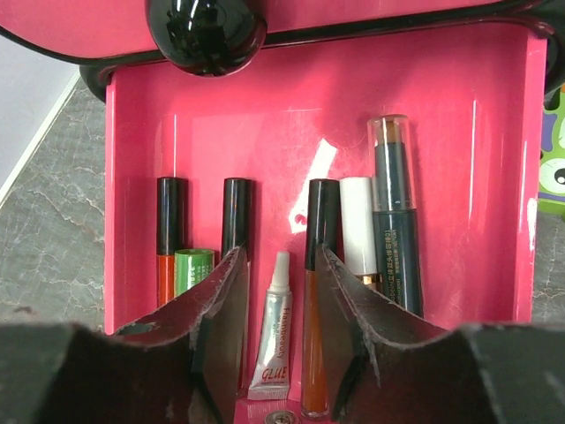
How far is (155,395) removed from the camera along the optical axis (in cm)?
5.5

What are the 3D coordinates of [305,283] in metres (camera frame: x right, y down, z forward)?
(0.010, 0.031, 0.165)

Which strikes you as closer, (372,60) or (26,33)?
(26,33)

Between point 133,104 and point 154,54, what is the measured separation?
1.79 inches

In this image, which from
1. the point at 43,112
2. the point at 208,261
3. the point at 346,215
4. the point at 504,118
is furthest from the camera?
the point at 43,112

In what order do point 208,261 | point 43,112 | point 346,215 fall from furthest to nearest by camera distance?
point 43,112
point 208,261
point 346,215

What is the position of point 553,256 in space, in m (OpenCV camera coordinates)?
(0.135, 0.022, 0.187)

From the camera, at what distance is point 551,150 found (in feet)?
0.60

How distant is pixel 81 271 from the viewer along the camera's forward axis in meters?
0.29

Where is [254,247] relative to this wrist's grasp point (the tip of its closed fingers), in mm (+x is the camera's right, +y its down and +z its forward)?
(-12, -1, 30)

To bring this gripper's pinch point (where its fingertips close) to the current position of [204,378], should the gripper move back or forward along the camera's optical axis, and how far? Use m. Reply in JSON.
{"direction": "back", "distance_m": 0.078}

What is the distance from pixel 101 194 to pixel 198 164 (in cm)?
15.0

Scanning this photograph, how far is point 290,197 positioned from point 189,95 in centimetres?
7.4

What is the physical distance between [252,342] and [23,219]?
0.857ft

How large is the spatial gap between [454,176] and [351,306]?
0.08 meters

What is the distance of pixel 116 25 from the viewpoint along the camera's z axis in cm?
12.5

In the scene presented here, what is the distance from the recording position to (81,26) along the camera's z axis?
0.13 meters

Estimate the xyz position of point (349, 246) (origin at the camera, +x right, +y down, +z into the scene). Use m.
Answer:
(0.027, 0.014, 0.156)

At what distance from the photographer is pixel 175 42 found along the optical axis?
92 millimetres

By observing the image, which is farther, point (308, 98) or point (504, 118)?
point (308, 98)

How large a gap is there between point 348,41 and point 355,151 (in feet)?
0.16

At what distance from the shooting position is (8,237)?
0.33m

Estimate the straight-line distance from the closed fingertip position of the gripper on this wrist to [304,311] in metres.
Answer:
0.03

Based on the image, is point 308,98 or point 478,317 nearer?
point 478,317

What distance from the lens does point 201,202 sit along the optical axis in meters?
0.19

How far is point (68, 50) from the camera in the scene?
14.4 centimetres

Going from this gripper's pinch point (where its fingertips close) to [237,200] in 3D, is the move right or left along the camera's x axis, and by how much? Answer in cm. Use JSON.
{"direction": "left", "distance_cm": 2.0}
